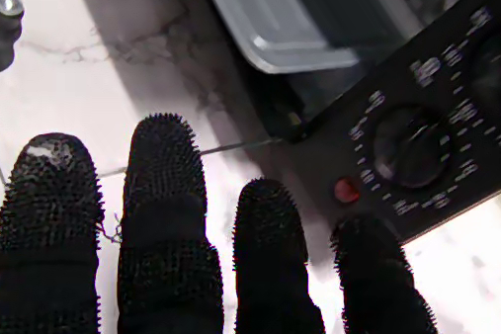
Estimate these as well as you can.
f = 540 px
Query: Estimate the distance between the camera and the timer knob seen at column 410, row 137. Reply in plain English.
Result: 235 millimetres or so.
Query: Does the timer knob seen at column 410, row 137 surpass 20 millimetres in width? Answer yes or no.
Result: yes
